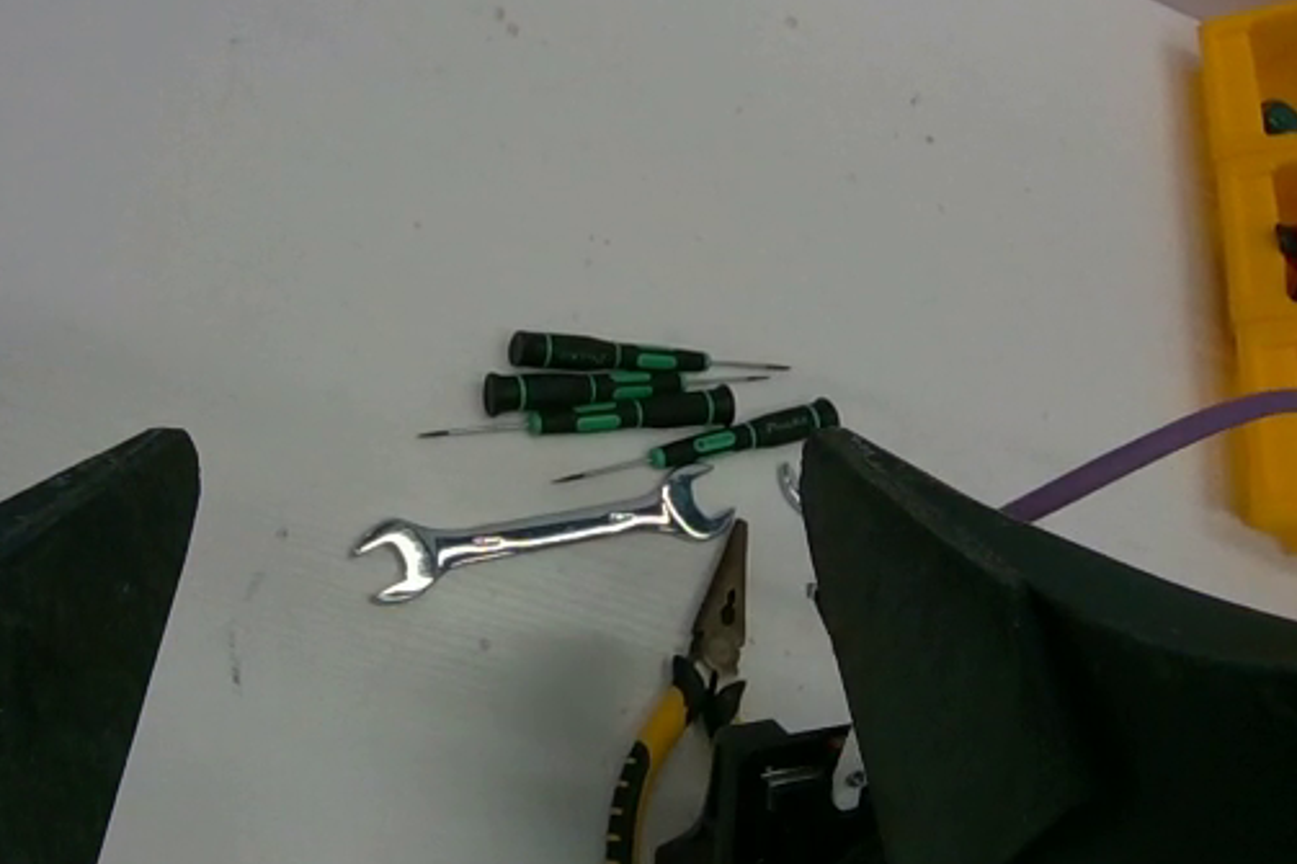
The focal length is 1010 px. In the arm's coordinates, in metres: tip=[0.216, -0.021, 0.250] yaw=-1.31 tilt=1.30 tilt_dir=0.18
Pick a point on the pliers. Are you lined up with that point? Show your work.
Pliers: pixel (710, 700)
Going straight down, the gripper lands at: (317, 642)
Gap right in the image ≈ 0.161 m
Gap up in the image ≈ -0.018 m
Image right, in the arm's axes = (cos(yaw), sin(yaw)) = (cos(-1.31), sin(-1.31)) = (0.258, -0.966)
Image up, in the arm's axes = (-sin(yaw), cos(yaw)) = (0.966, 0.258)
Move = gap right * image right + gap up * image up = 0.161 * (0.258, -0.966) + (-0.018) * (0.966, 0.258) = (0.024, -0.160) m
Target = tip + move = (0.216, -0.021) + (0.024, -0.160) = (0.240, -0.181) m
Length of the move = sqrt(0.024^2 + (-0.160)^2) = 0.162 m
Lined up (within 0.02 m)? 0.162 >= 0.02, so no
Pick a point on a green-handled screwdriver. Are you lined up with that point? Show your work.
Green-handled screwdriver: pixel (749, 439)
Going straight down, the gripper lands at: (317, 642)
Gap right in the image ≈ 0.188 m
Gap up in the image ≈ 0.096 m
Image right, in the arm's axes = (cos(yaw), sin(yaw)) = (cos(-1.31), sin(-1.31)) = (0.258, -0.966)
Image up, in the arm's axes = (-sin(yaw), cos(yaw)) = (0.966, 0.258)
Move = gap right * image right + gap up * image up = 0.188 * (0.258, -0.966) + 0.096 * (0.966, 0.258) = (0.141, -0.157) m
Target = tip + move = (0.216, -0.021) + (0.141, -0.157) = (0.357, -0.178) m
Length of the move = sqrt(0.141^2 + (-0.157)^2) = 0.211 m
Lined up (within 0.02 m)? 0.211 >= 0.02, so no
